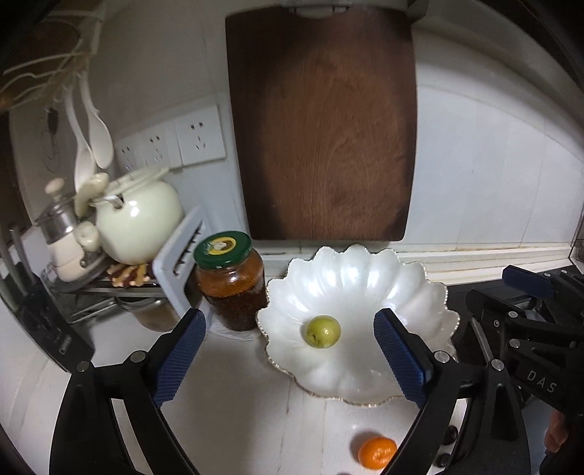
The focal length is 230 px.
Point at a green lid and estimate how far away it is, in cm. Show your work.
Location: (223, 249)
Endpoints: (194, 257), (251, 242)
Size in the image = √((251 − 194)² + (257 − 242)²) = 59 px
Real size ≈ 8.0 cm
Depth = focal length × real size / size in the image = 230 × 8.0 / 59 = 31.2 cm
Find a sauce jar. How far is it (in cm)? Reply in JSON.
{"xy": [230, 268], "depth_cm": 28.0}
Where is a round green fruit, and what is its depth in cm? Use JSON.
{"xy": [323, 330], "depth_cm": 28.2}
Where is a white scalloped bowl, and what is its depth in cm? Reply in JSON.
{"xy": [347, 286], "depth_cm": 39.3}
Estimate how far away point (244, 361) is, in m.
0.30
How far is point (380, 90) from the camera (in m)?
0.23
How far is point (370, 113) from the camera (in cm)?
25.4
